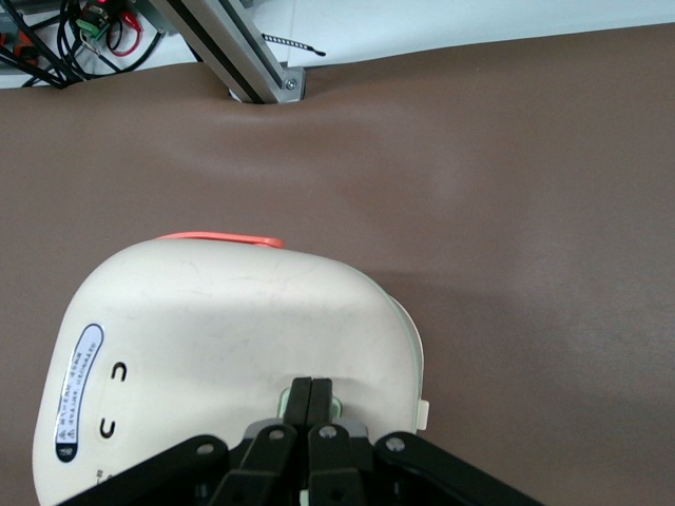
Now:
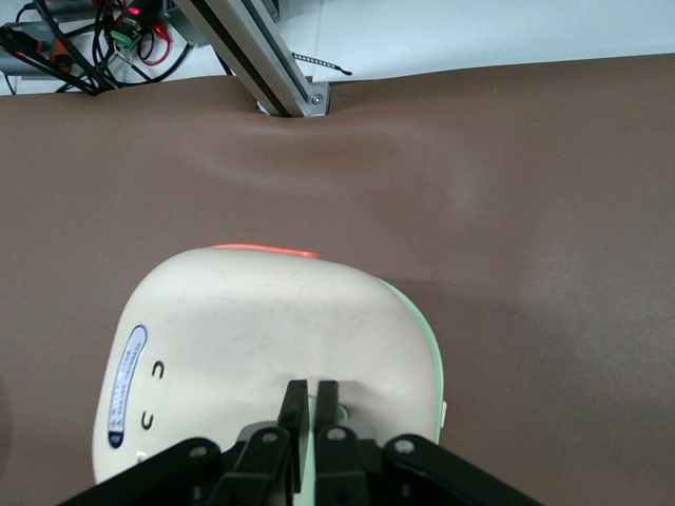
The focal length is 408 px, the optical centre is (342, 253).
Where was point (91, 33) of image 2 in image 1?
[57, 23]
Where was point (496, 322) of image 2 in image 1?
[484, 314]
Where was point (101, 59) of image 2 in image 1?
[68, 51]
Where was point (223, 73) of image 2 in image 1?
[193, 60]
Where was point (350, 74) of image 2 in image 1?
[324, 55]
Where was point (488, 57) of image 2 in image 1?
[470, 35]
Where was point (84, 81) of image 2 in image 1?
[52, 74]
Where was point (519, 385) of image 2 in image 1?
[510, 381]
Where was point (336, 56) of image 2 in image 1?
[312, 38]
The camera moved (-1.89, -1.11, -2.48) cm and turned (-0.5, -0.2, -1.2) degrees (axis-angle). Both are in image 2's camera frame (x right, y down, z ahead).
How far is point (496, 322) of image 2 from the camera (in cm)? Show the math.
Same point in image 1: (484, 314)
Lens distortion: small
Corrected for the turn = (484, 314) rotated by (0.5, 0.2, 1.2) degrees = (484, 313)
Parallax in x = 484 - 496 = -12 px
Pixels from centre = 484 - 342 = 142 px
Depth = (focal length × move right - pixels from centre × move ahead) / parallax = (408 × (-1.89) - 142 × (-2.48)) / (-12) = (-771.12 - (-352.16)) / (-12) = -418.96 / (-12) = 34.9 cm
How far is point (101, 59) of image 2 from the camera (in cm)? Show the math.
Same point in image 1: (68, 51)
Lens distortion: small
Corrected for the turn = (68, 51) rotated by (0.5, 0.2, 1.2) degrees = (73, 41)
Parallax in x = 73 - 101 = -28 px
Pixels from centre = 73 - 342 = -269 px
Depth = (focal length × move right - pixels from centre × move ahead) / parallax = (408 × (-1.89) - (-269) × (-2.48)) / (-28) = (-771.12 - 667.12) / (-28) = -1438.24 / (-28) = 51.4 cm
